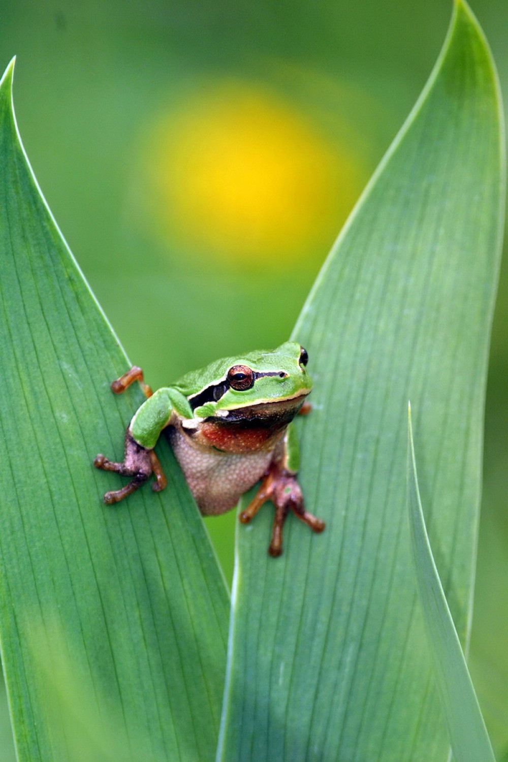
Which one's further back, the yellow blurred flower or the green tree frog? yellow blurred flower
Can you measure the yellow blurred flower at (248, 177) to the green tree frog at (224, 435) (m)? 0.084
What's the minimum gripper opening that fits around the green tree frog (m)? 0.024
